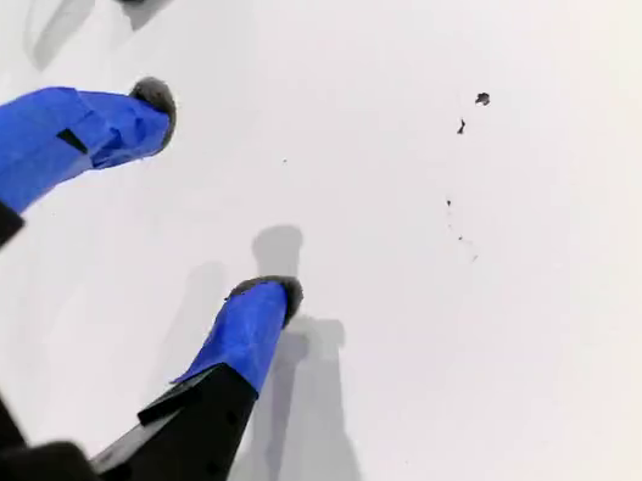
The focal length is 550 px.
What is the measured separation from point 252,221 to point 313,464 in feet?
0.223

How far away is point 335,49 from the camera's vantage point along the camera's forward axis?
0.161m

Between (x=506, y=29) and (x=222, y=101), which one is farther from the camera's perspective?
(x=222, y=101)

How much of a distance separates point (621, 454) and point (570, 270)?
3.4 centimetres

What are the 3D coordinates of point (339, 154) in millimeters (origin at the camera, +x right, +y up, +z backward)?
(5, 24, -152)

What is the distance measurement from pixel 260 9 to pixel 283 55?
25mm

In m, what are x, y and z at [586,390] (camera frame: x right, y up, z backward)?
(0.050, -0.028, -0.104)

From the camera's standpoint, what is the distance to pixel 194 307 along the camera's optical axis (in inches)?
6.46

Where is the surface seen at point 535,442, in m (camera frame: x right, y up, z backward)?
(0.041, -0.038, -0.106)

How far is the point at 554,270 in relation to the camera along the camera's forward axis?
0.371 feet

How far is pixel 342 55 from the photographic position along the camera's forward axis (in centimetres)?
16.0

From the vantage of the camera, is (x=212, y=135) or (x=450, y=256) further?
(x=212, y=135)

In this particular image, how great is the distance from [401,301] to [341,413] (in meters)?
0.030

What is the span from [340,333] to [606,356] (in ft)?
0.193

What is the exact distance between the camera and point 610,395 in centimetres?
10.1

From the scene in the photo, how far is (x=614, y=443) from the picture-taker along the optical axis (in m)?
0.099

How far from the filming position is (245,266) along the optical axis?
15.7cm

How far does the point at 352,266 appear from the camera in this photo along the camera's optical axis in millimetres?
140

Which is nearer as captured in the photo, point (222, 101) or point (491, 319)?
point (491, 319)

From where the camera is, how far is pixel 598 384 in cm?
10.3

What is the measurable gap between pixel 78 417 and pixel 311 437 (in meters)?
0.091
